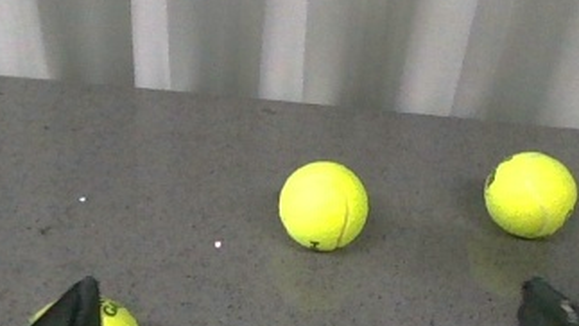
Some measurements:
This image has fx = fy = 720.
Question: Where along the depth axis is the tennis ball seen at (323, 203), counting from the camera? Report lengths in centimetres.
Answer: 52.2 cm

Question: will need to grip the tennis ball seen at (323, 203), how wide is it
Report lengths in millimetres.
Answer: 64 mm

